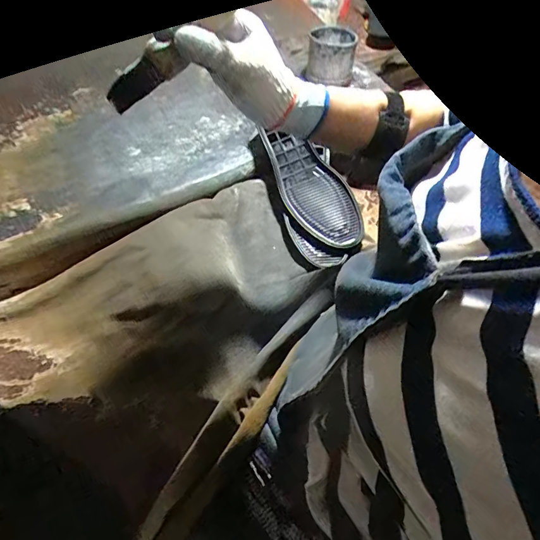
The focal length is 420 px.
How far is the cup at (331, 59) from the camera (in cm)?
83.4
